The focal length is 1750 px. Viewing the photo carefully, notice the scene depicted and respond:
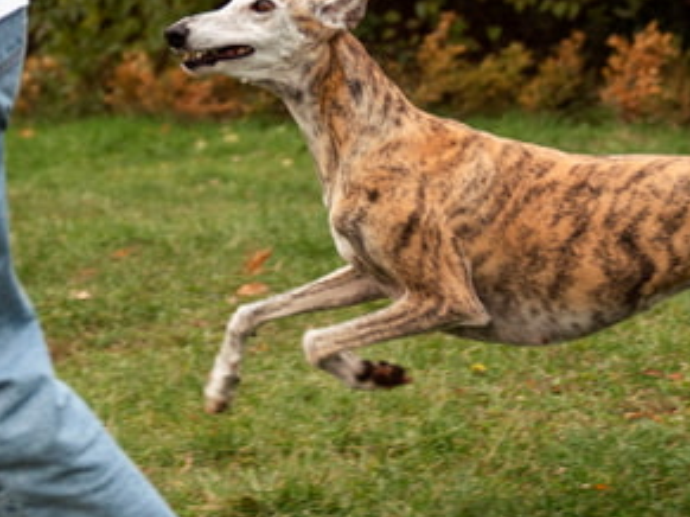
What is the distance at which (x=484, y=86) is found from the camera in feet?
41.7

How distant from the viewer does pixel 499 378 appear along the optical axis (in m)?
5.76

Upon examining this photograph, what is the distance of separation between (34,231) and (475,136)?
189 inches

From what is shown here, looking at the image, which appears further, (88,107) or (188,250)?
(88,107)

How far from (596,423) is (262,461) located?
103 centimetres

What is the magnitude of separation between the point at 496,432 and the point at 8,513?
2.33m

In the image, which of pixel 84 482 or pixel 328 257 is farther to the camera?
pixel 328 257

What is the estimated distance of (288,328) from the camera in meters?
6.95

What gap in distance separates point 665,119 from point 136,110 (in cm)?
415

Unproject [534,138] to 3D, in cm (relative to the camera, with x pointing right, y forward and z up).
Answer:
(122, 1137, 77)

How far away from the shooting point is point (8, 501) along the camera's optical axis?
293 centimetres

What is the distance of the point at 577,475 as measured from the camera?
461 centimetres

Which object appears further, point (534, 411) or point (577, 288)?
point (534, 411)

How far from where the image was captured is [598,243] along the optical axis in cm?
420

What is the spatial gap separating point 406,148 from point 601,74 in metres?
9.49

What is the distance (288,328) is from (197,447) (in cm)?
196

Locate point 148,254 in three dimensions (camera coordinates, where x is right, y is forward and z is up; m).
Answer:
(-0.91, 8.11, 0.02)

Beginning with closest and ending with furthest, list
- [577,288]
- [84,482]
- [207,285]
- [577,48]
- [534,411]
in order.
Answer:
[84,482], [577,288], [534,411], [207,285], [577,48]

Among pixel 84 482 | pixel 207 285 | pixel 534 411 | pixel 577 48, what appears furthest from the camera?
pixel 577 48

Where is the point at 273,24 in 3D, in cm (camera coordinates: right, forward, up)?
(-18, 438, 58)

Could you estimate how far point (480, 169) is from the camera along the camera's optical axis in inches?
172

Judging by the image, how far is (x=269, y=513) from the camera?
14.4ft

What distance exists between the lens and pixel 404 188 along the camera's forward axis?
14.1 ft
